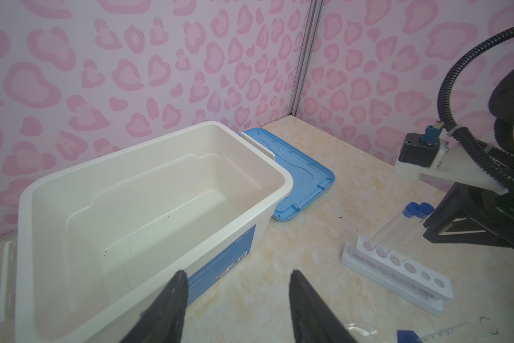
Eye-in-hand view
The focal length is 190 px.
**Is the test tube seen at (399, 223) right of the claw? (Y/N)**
Y

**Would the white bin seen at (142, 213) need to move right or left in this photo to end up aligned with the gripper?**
right

